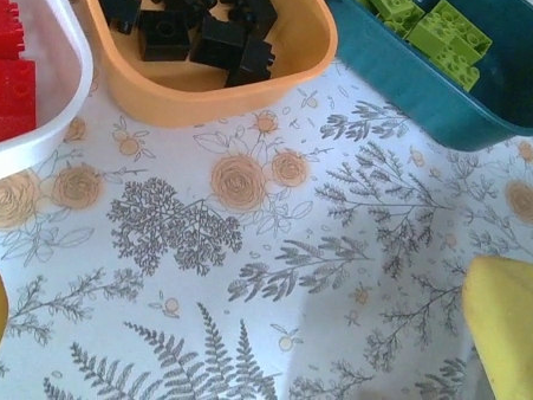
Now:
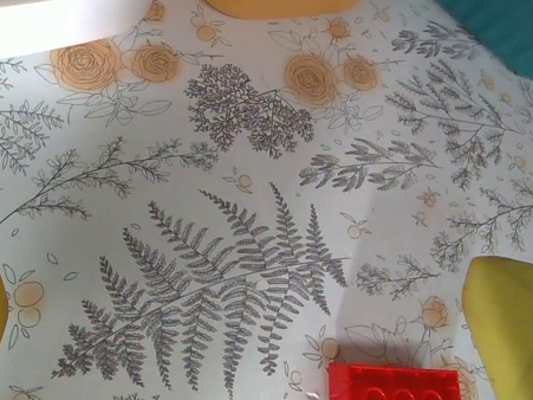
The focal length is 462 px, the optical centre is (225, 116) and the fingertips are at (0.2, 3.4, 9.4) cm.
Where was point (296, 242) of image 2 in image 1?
[225, 364]
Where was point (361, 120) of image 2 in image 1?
[290, 219]
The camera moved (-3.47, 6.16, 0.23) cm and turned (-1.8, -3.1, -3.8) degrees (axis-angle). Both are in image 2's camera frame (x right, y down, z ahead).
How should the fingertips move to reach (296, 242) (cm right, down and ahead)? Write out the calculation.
Match in image 1: (225, 364)
Lens distortion: small
Without the rotation = (225, 364) rotated by (1.8, 3.1, 3.8) degrees = (234, 346)
Disparity in y = 346 - 242 = 104 px
Pixels from centre = 346 - 116 = 230 px
Depth = (focal length * move down - pixels from centre * move ahead) / disparity = (462 * 6.16 - 230 * 0.23) / 104 = (2845.92 - 52.9) / 104 = 2793.02 / 104 = 26.9 cm
Right of the camera = (x - centre x) * depth / focal length = (296 - 225) * 26.9 / 462 = 4.1 cm
Down from the camera = (y - centre y) * depth / focal length = (242 - 116) * 26.9 / 462 = 7.3 cm
Offset = (right, down, depth) - fingertips = (4.1, 7.3, 26.9) - (0.2, 3.4, 9.4) = (3.9, 3.9, 17.5) cm
Between the fingers? no
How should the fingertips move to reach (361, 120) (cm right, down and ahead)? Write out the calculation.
Match in image 1: (290, 219)
Lens distortion: small
Without the rotation = (290, 219) rotated by (1.8, 3.1, 3.8) degrees = (309, 210)
Disparity in y = 210 - 120 = 90 px
Pixels from centre = 210 - 116 = 94 px
Depth = (focal length * move down - pixels from centre * move ahead) / disparity = (462 * 6.16 - 94 * 0.23) / 90 = (2845.92 - 21.62) / 90 = 2824.3 / 90 = 31.4 cm
Right of the camera = (x - centre x) * depth / focal length = (361 - 225) * 31.4 / 462 = 9.2 cm
Down from the camera = (y - centre y) * depth / focal length = (120 - 116) * 31.4 / 462 = 0.3 cm
Offset = (right, down, depth) - fingertips = (9.2, 0.3, 31.4) - (0.2, 3.4, 9.4) = (9.0, -3.1, 22.0) cm
Between the fingers? no
